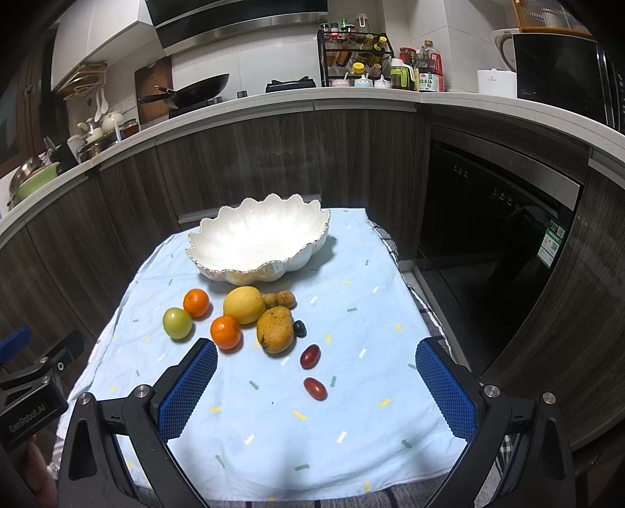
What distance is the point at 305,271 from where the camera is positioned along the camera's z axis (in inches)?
16.31

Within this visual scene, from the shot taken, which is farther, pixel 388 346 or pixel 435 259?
pixel 435 259

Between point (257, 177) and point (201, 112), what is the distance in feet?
1.021

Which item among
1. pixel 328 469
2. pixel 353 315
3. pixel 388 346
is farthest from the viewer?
pixel 353 315

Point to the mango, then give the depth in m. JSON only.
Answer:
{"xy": [274, 328], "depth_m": 0.284}

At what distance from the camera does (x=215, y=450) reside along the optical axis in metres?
0.186

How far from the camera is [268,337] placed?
0.276 m

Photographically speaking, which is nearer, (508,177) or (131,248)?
(508,177)

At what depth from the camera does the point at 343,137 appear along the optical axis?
0.709 m

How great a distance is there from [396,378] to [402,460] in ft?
0.327

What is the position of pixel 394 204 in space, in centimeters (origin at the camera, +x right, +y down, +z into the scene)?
(30.1, -25.2, 87.0)

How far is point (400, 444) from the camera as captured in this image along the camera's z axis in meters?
0.179

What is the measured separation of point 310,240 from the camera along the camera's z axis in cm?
47.6

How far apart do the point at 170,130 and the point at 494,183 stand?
0.993m

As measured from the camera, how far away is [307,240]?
0.485 metres

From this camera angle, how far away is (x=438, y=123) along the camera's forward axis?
596mm

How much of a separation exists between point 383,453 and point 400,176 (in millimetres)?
848

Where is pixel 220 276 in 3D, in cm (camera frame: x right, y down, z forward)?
(-15.0, 1.0, 35.9)
